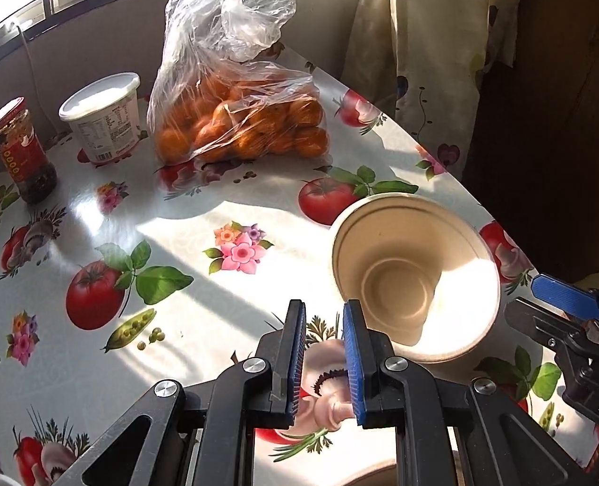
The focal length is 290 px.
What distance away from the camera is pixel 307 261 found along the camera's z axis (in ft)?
0.793

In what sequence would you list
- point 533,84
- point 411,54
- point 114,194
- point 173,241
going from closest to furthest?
point 173,241 < point 114,194 < point 411,54 < point 533,84

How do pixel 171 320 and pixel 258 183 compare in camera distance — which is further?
pixel 258 183

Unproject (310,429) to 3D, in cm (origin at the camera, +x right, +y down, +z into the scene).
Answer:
(0.5, 12.4, 16.4)

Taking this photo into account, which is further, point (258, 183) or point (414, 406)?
point (258, 183)

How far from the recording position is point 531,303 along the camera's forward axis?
0.122 meters

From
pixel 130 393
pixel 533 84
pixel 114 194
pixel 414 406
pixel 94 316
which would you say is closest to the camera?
pixel 414 406

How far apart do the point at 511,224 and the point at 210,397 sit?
103.4 cm

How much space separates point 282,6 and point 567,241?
98.5 centimetres

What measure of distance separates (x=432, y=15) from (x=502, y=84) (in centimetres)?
52.0

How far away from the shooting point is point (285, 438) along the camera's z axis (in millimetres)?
160

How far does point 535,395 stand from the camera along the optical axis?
0.537ft

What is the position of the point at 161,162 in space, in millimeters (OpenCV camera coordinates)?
(-168, -95, 314)

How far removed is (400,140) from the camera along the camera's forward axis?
31.8 cm

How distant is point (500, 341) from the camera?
0.650ft

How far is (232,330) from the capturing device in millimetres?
204

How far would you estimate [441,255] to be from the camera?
8.80 inches

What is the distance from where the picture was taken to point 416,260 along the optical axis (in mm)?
234

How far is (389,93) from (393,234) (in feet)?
1.684

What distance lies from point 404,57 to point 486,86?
532mm

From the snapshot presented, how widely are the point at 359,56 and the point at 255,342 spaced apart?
61.4 cm

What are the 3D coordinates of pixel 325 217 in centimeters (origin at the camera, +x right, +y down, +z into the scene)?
(2.5, -2.4, 27.1)

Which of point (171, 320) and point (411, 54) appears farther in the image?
point (411, 54)
